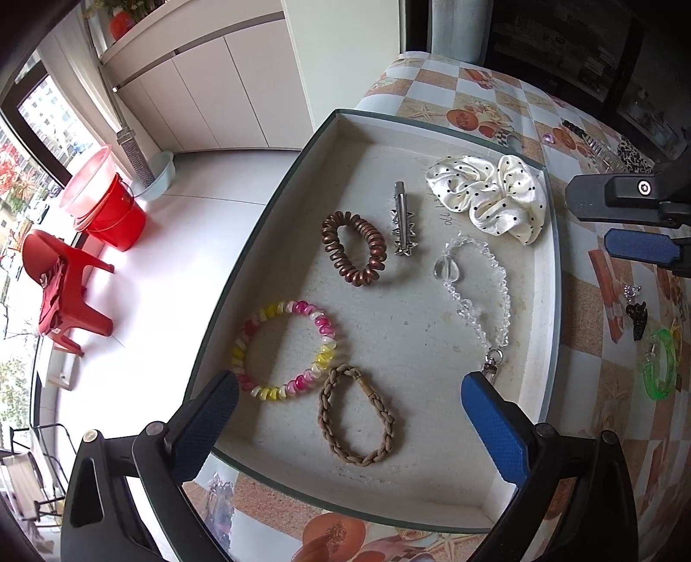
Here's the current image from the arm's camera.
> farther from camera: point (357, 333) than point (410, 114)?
no
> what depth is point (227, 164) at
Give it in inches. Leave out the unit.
42.2
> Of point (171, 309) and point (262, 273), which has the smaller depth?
point (262, 273)
